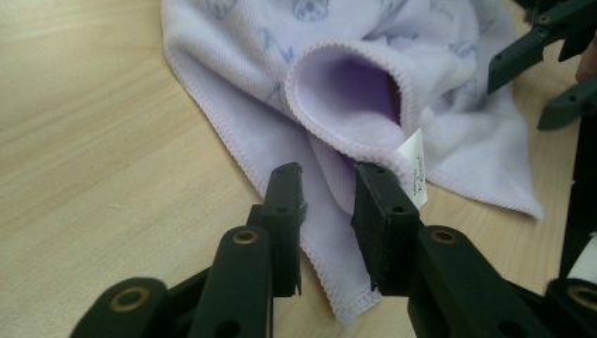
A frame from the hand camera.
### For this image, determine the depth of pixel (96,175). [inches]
4.6 in

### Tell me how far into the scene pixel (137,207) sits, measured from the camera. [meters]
0.116 m

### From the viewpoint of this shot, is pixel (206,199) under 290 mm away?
yes

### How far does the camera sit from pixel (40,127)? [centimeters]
11.8 cm

